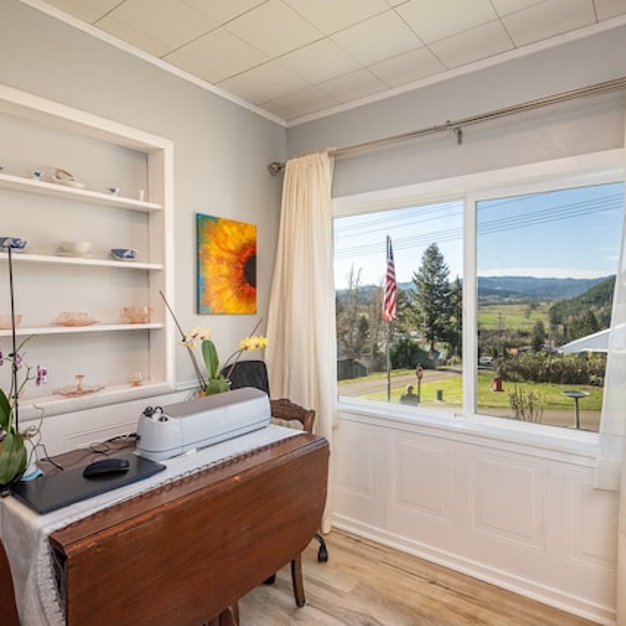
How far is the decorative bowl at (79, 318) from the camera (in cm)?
200.4
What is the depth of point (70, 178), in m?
1.980
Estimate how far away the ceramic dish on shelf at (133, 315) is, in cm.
225.2
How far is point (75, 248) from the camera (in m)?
1.999
